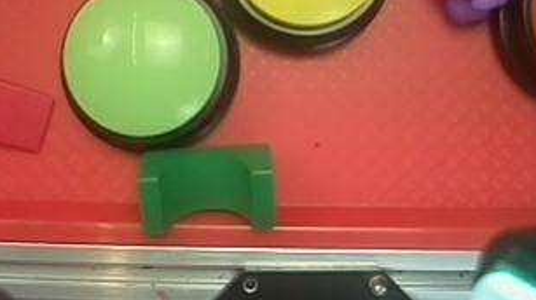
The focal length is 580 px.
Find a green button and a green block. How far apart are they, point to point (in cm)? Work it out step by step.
Green button: pixel (145, 54), depth ≈ 25.8 cm
Green block: pixel (205, 189), depth ≈ 27.3 cm
Gap in the image plane ≈ 6.7 cm
Depth gap = 27.3 − 25.8 = 1.5 cm
Straight-line distance = √(gap in the image plane² + depth gap²) = √(6.7² + 1.5²) = 6.9 cm
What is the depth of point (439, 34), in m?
0.296
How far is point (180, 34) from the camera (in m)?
0.259
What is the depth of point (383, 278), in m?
0.267
